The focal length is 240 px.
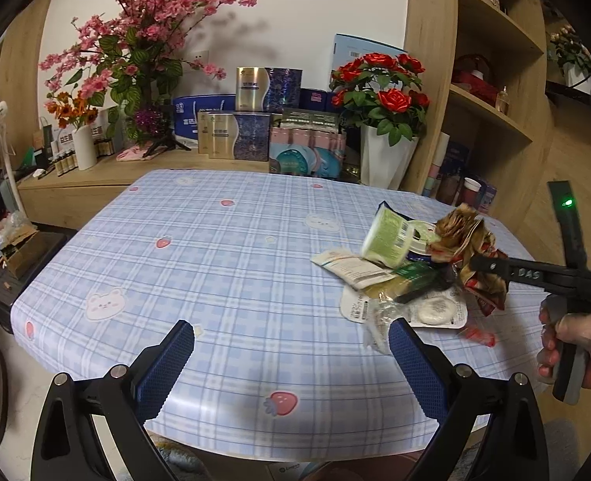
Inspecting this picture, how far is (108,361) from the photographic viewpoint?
0.172m

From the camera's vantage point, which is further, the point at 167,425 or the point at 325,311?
the point at 325,311

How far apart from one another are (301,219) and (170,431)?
15.19 inches

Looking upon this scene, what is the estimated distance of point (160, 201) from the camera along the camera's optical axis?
0.450 metres

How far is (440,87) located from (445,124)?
16.16 inches

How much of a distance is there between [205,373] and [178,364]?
0.132 m

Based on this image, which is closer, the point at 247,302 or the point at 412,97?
the point at 247,302

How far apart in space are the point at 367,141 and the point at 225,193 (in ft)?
1.365

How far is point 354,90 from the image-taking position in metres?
0.536

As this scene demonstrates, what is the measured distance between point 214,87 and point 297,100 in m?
0.400

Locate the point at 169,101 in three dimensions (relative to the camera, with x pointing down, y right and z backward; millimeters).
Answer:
(-564, -499, -752)

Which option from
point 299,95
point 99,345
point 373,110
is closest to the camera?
point 99,345

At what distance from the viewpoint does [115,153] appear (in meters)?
0.849

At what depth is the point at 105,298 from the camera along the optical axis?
0.237 meters

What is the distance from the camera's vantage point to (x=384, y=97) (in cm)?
46.7

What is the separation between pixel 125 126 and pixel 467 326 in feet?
4.034

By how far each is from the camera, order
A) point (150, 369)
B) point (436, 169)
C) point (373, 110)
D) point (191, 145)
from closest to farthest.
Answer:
point (150, 369)
point (373, 110)
point (436, 169)
point (191, 145)

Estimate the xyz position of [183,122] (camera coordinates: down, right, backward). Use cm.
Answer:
(-47.4, -44.1, -80.3)

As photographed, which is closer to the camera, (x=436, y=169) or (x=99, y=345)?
(x=99, y=345)

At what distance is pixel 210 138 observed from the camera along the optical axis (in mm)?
750

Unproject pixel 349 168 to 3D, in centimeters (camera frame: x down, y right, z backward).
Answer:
(-24.9, 18.5, -78.9)

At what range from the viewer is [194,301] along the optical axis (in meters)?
0.263

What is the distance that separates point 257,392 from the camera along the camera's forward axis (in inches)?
7.36
